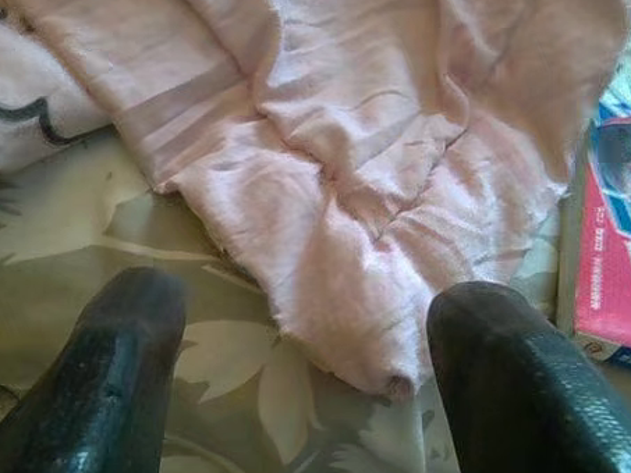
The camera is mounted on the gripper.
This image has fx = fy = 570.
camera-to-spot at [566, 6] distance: 9.2 in
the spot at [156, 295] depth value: 3.6 in
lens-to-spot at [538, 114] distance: 9.2 in
